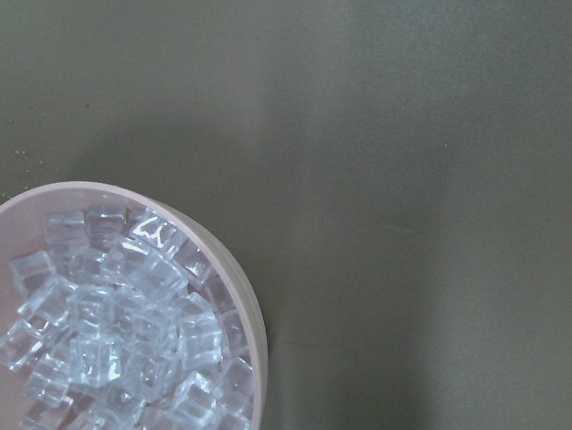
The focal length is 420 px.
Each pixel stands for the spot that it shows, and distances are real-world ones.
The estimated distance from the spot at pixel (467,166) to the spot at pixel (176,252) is 0.183 m.
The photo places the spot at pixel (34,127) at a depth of 0.343 m.
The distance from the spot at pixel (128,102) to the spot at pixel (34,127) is 0.090 m.
